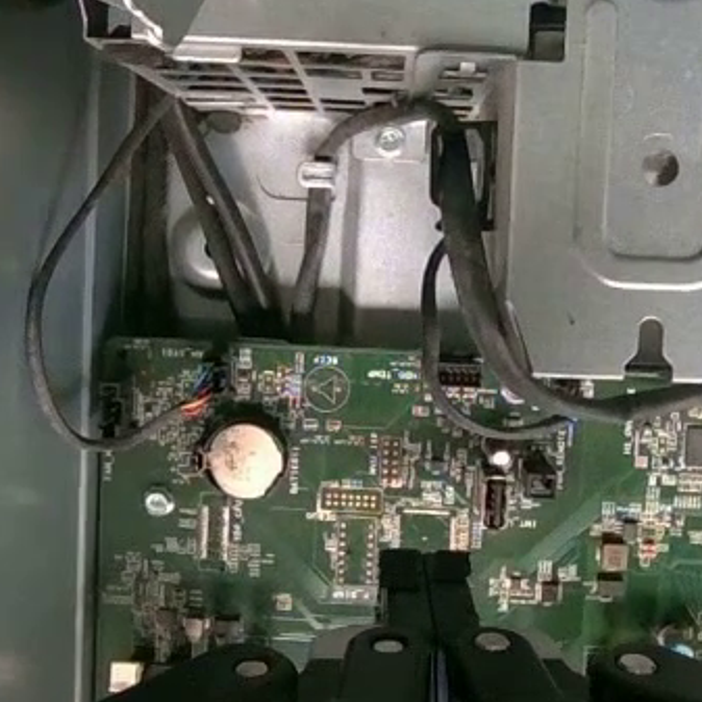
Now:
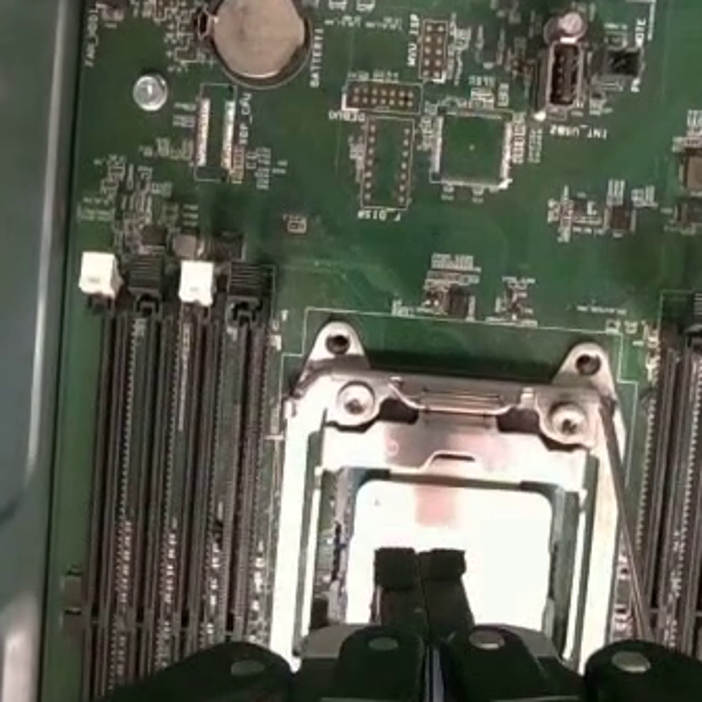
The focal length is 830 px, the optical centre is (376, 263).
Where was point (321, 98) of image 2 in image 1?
[300, 503]
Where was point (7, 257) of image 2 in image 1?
[51, 674]
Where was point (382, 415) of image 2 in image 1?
out of view
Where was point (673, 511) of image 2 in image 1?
out of view
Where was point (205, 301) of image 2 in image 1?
hidden
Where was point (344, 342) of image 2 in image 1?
hidden
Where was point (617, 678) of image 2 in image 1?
on the gripper
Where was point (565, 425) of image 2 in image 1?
out of view
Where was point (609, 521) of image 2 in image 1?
out of view
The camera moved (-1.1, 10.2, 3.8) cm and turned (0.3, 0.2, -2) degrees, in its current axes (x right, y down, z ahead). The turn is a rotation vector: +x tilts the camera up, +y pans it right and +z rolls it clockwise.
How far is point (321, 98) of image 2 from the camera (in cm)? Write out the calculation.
In image 1: (300, 503)
Lens distortion: small
Corrected for the turn = (300, 503) rotated by (-0.3, -0.2, 2) degrees = (289, 505)
Shift in y = 505 - 98 = 407 px
Pixels from centre = 505 - 263 = 242 px
Depth = (focal length × move down - pixels from centre × move ahead) / shift = (830 × 10.2 - 242 × 3.8) / 407 = (8466 - 919.6) / 407 = 7546.4 / 407 = 18.5 cm
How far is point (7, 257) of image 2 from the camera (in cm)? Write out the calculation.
In image 1: (51, 674)
Lens distortion: small
Corrected for the turn = (51, 674) rotated by (-0.3, -0.2, 2) degrees = (33, 668)
Shift in y = 668 - 257 = 411 px
Pixels from centre = 668 - 263 = 405 px
Depth = (focal length × move down - pixels from centre × move ahead) / shift = (830 × 10.2 - 405 × 3.8) / 411 = (8466 - 1539) / 411 = 6927 / 411 = 16.9 cm
